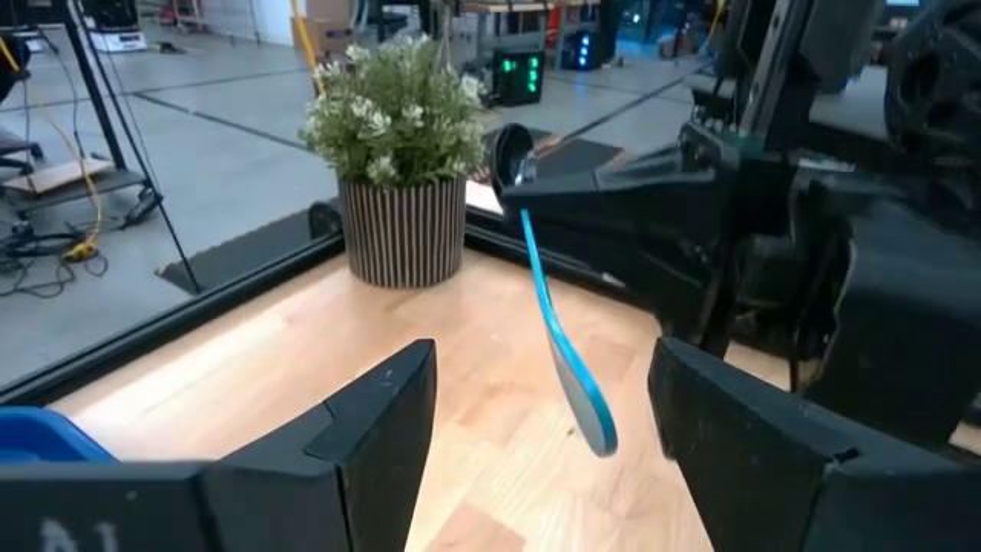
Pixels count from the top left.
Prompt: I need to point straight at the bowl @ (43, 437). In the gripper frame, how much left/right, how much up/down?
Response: It's 31.1cm to the left and 15.4cm down in the gripper's frame.

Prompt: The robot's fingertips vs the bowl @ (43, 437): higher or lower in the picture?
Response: In the picture, the robot's fingertips appear higher than the bowl @ (43, 437).

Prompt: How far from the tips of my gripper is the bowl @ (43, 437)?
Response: 38.8cm away.

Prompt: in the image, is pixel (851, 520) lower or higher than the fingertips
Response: Pixel (851, 520) is lower in the image.

